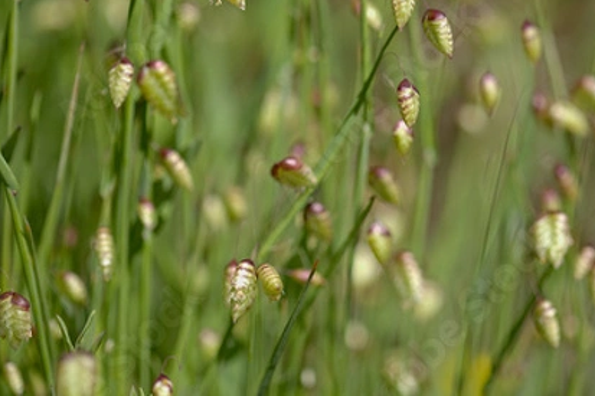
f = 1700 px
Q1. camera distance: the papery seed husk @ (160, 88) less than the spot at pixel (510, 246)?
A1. Yes.

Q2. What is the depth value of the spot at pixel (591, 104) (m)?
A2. Close to 0.389 m.

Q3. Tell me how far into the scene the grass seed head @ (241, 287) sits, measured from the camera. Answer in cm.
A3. The grass seed head @ (241, 287) sits about 31.2 cm away.

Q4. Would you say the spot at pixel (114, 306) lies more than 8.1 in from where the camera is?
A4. Yes.

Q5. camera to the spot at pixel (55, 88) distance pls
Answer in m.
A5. About 0.444 m.

